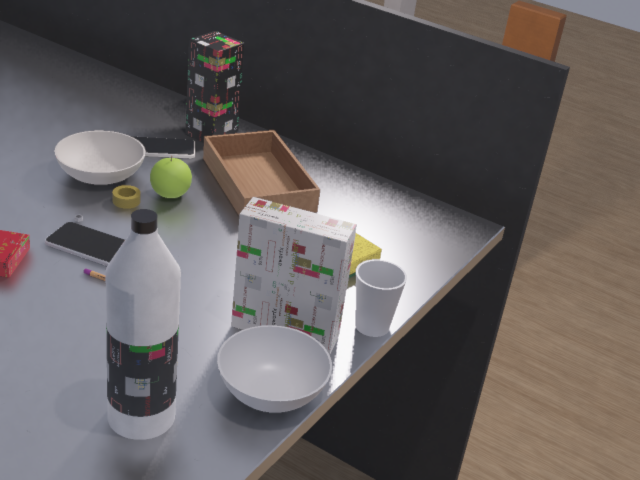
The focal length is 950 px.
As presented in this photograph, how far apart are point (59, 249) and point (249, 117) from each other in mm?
702

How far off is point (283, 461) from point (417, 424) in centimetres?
38.8

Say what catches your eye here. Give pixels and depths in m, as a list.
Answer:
- bowl (274, 367): 1.351 m
- bottle (142, 332): 1.121 m

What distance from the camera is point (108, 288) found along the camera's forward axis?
1111mm

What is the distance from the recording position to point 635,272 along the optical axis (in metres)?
3.34

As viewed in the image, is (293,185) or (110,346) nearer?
(110,346)

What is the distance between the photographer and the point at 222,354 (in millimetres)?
1298

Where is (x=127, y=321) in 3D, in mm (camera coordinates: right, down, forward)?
(-226, 96, 1114)

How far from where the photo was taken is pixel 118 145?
1804 millimetres

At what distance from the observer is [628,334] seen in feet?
9.91

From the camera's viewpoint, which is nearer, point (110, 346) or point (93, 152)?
point (110, 346)

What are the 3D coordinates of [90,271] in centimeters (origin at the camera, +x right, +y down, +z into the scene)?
(-36.1, 5.0, 149.3)

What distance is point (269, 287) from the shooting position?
1.37 m

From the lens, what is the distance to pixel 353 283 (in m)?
1.56

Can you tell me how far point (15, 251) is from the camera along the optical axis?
148.2cm

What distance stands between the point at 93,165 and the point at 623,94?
3.55 metres

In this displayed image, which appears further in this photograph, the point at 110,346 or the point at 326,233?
the point at 326,233

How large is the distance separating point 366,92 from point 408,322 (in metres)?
0.61
